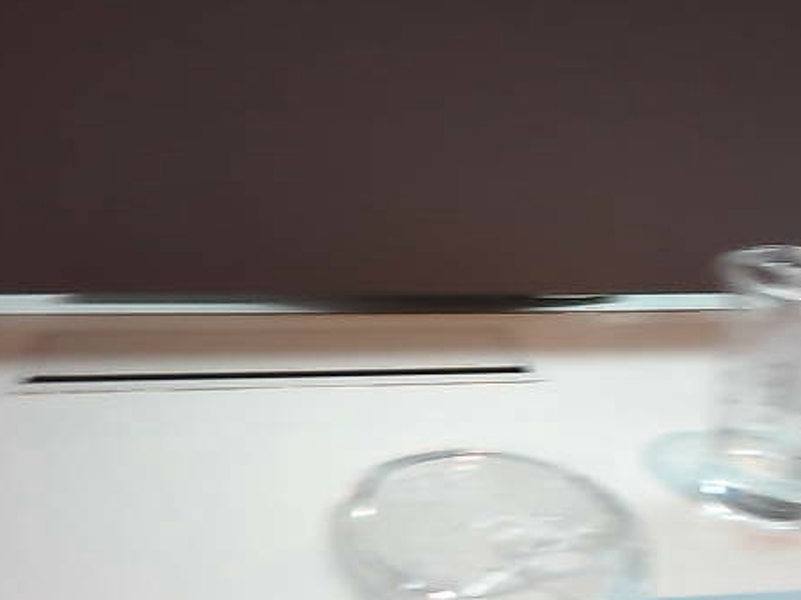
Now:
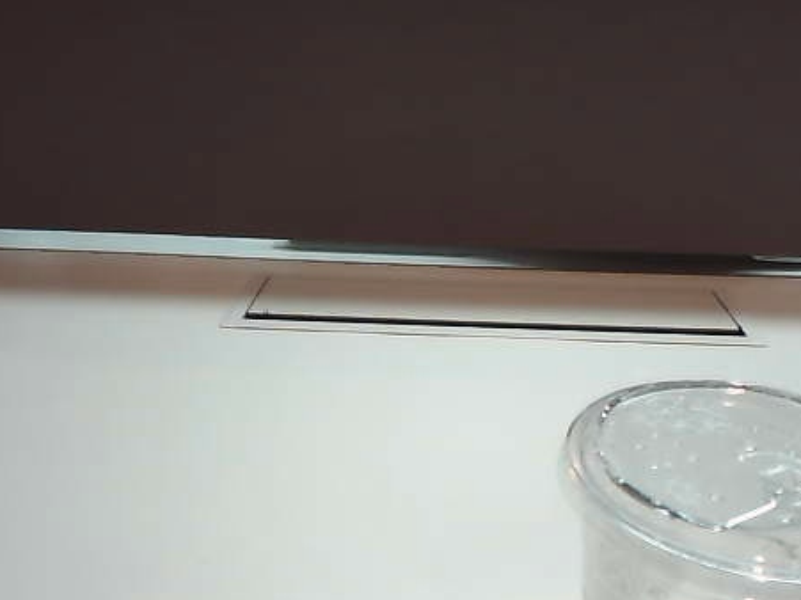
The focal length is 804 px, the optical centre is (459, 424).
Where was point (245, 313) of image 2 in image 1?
[29, 376]
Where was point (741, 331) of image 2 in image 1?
[521, 367]
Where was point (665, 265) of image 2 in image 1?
[455, 306]
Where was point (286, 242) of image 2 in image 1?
[67, 297]
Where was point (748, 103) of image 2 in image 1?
[514, 159]
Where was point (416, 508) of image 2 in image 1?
[215, 576]
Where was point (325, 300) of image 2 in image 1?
[113, 359]
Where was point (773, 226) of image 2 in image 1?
[547, 268]
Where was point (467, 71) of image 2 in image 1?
[246, 128]
